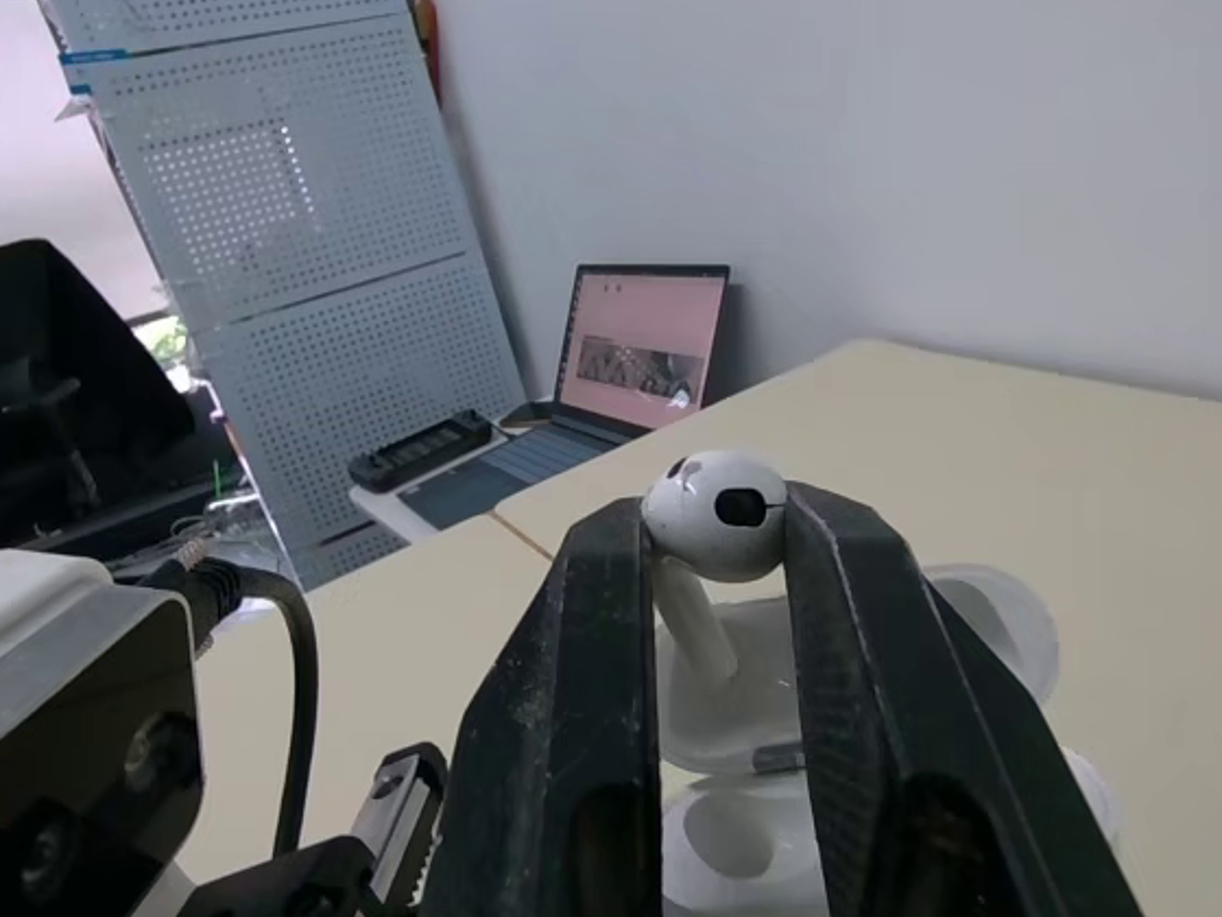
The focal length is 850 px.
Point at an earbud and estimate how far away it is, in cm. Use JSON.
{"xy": [714, 514], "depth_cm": 9.5}
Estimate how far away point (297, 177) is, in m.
1.355
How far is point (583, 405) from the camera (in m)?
1.188
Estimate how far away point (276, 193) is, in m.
1.346
